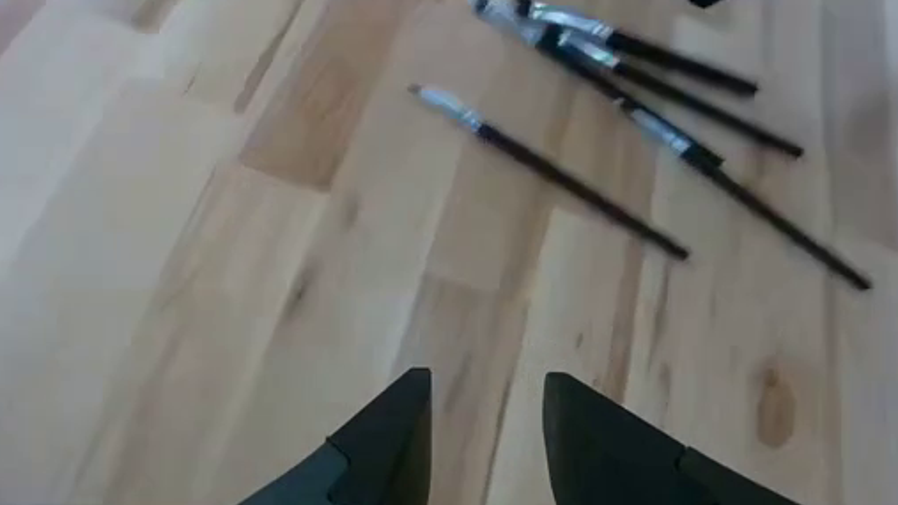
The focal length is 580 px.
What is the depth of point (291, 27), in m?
0.25
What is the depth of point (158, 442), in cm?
18.0
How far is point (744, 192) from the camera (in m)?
0.27
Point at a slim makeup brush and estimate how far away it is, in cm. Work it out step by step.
Location: (440, 100)
Endpoints: (416, 85), (685, 259)
Size in pixels = sqrt((685 - 416)**2 + (259 - 85)**2) = 320 px
Physical size ~ 14.0 cm
Distance from the camera = focal length * physical size / size in pixels = 580 * 14.0 / 320 = 25.4 cm
